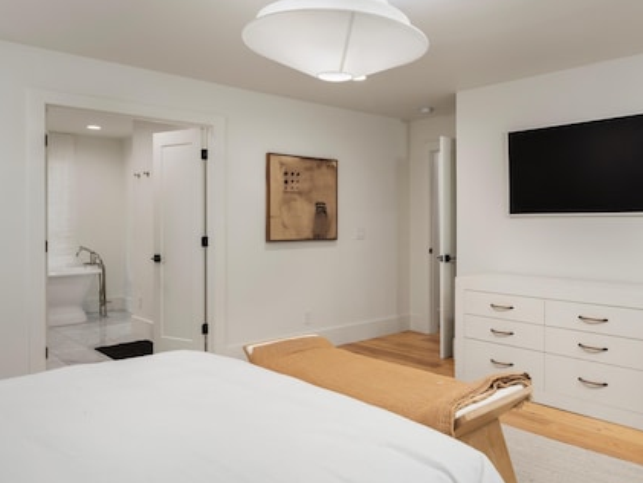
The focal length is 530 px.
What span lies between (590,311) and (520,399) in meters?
1.30

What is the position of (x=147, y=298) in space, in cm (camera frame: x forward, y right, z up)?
(603, -186, -63)

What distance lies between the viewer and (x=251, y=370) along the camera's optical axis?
199 cm

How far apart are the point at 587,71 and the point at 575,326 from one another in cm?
190

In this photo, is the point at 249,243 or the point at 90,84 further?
the point at 249,243

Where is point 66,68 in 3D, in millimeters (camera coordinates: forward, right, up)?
(3947, -1707, 1168)

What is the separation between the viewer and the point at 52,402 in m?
1.70

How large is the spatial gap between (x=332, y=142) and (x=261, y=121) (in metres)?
0.81

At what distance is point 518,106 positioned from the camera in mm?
4220

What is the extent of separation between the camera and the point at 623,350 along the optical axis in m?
3.02

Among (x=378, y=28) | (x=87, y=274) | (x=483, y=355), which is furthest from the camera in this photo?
(x=87, y=274)

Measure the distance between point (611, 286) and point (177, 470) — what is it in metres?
3.18

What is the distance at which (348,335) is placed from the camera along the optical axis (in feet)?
18.0

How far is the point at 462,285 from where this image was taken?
3.98 metres

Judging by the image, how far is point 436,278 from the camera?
5.84 meters

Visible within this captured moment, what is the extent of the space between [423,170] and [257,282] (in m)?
2.31

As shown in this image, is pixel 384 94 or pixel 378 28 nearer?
pixel 378 28

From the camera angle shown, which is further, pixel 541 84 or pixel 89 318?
pixel 89 318

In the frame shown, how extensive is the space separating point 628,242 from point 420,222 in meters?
2.59

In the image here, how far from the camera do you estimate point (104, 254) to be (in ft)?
26.0

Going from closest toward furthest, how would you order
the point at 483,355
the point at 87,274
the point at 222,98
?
the point at 483,355
the point at 222,98
the point at 87,274

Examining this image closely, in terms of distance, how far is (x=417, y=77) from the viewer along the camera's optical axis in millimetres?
4161

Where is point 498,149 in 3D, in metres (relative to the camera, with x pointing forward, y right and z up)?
(4.37, 1.49, 0.78)
